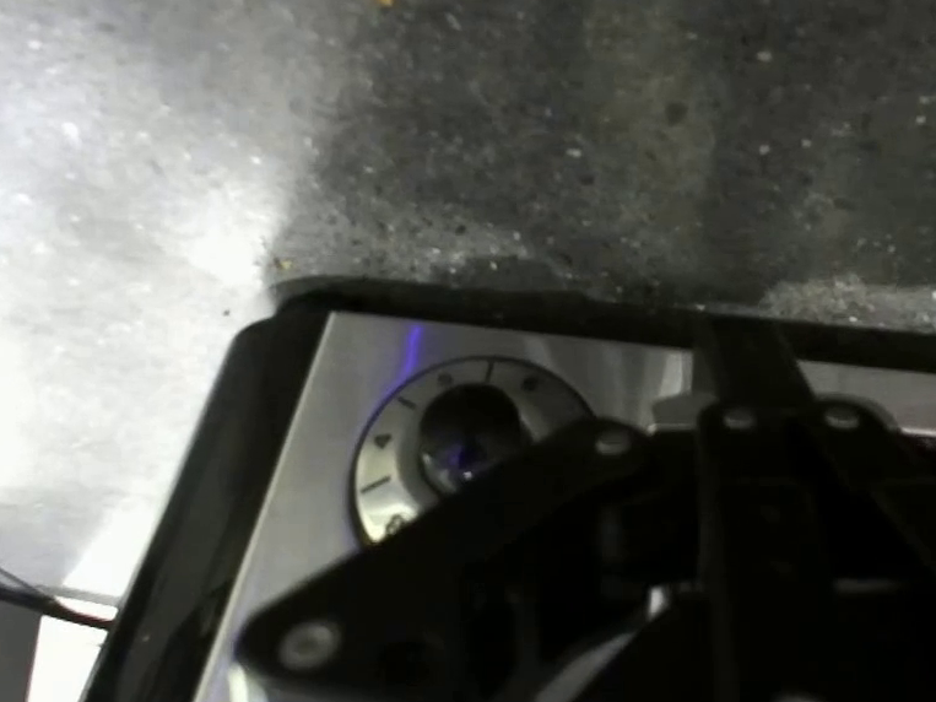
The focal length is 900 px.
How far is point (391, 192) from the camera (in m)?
0.19
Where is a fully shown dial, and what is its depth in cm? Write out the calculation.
Pixel: (471, 433)
Opposite edges: (352, 485), (544, 369)
Size in pixels = sqrt((544 - 352)^2 + (485 - 369)^2) = 224 px
Actual size: about 4.4 cm
Distance = focal length * actual size / size in pixels = 900 * 4.4 / 224 = 17.7 cm
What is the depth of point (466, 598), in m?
0.09
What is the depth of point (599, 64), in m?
0.15
